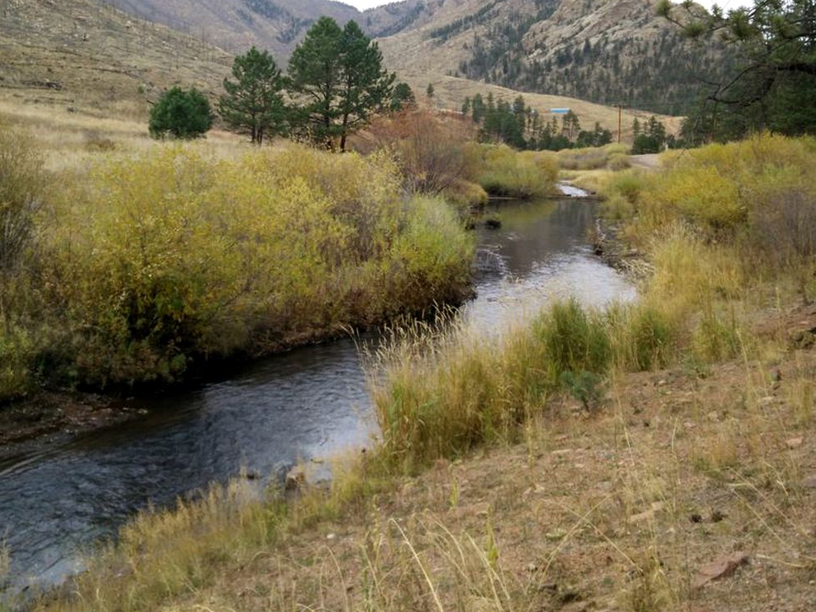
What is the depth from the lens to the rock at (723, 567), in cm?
304.5
